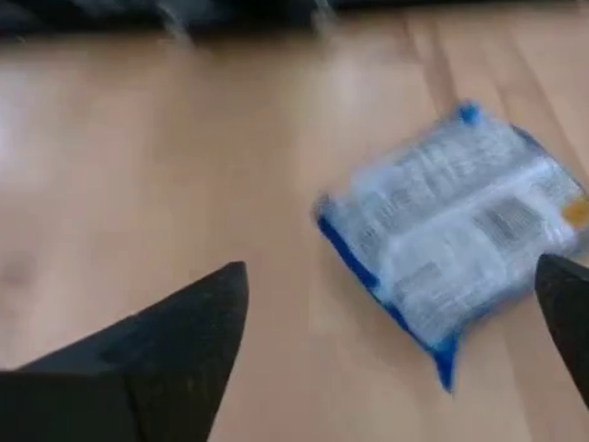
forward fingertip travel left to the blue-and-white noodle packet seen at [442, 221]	8 cm
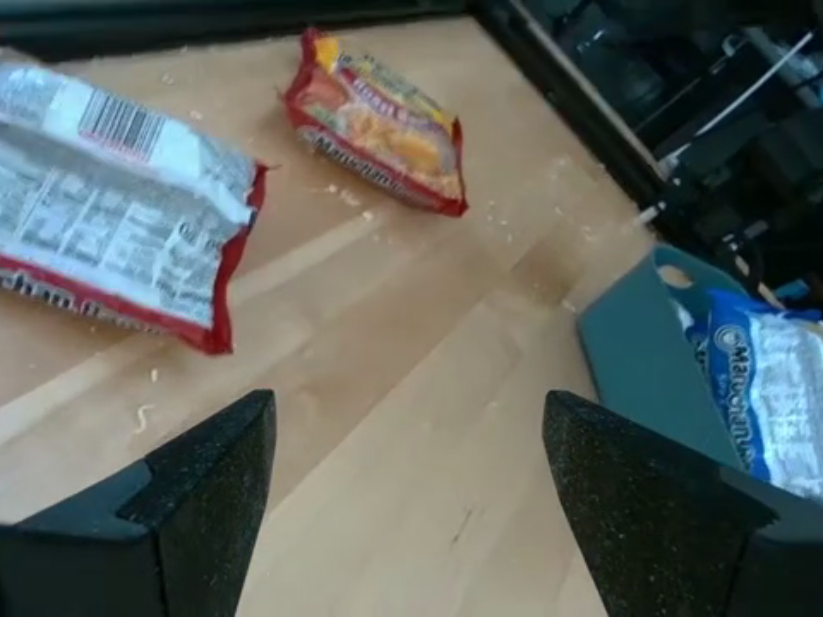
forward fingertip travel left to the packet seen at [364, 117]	28 cm
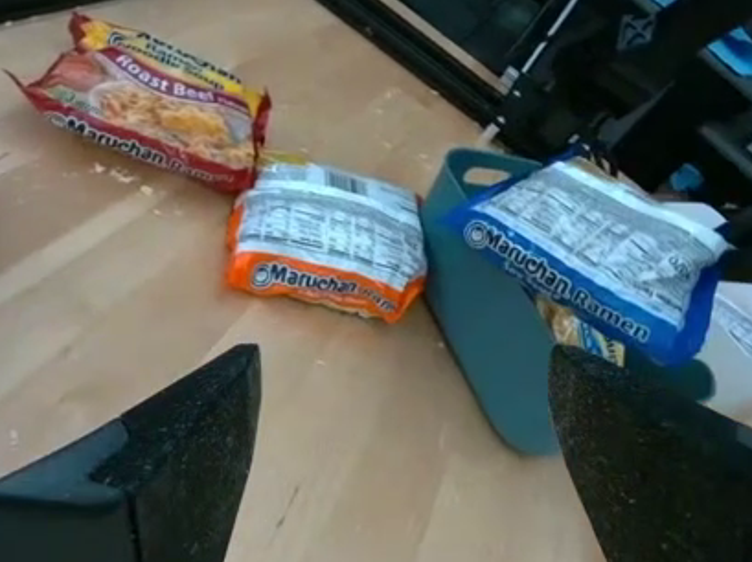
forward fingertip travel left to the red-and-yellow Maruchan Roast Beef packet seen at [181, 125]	26 cm
